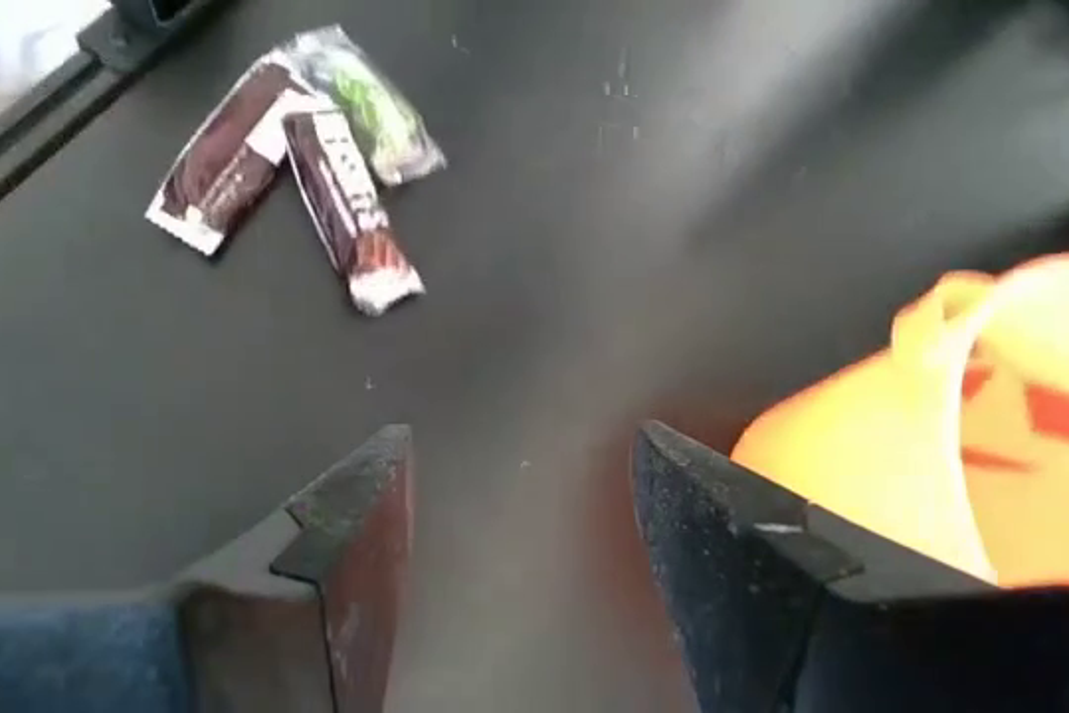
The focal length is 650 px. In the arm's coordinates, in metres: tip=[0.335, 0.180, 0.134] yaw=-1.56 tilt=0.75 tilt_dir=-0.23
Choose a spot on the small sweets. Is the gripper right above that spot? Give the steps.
Small sweets: pixel (299, 157)
Spot straight below the gripper: (405, 532)
Gap right in the image ≈ -0.050 m
Gap up in the image ≈ 0.137 m
Image right, in the arm's axes = (cos(yaw), sin(yaw)) = (cos(-1.56), sin(-1.56)) = (0.011, -1.000)
Image up, in the arm's axes = (-sin(yaw), cos(yaw)) = (1.000, 0.011)
Move = gap right × image right + gap up × image up = -0.050 × (0.011, -1.000) + 0.137 × (1.000, 0.011) = (0.136, 0.052) m
Goal = tip + move = (0.335, 0.180) + (0.136, 0.052) = (0.471, 0.232) m
Length of the move = √(0.136² + 0.052²) = 0.146 m
Lined up (within 0.02 m)? 0.146 ≥ 0.02, so no
